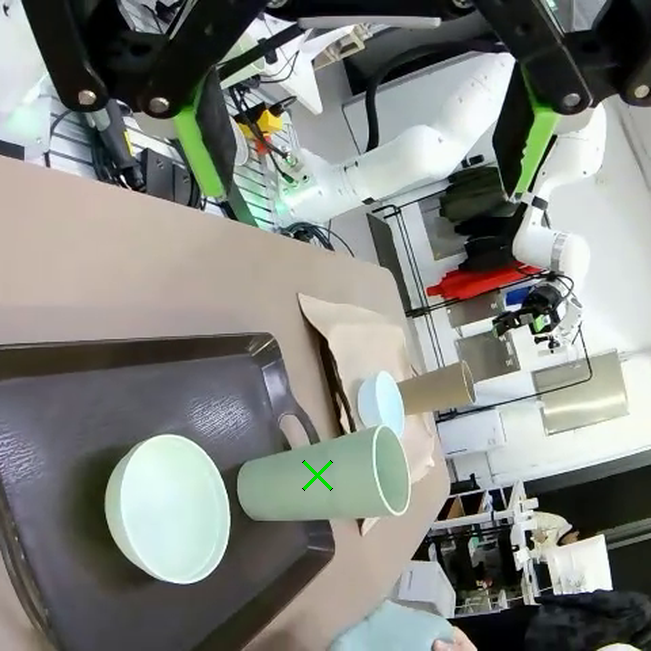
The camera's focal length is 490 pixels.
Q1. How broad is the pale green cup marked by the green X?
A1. 7.3 centimeters

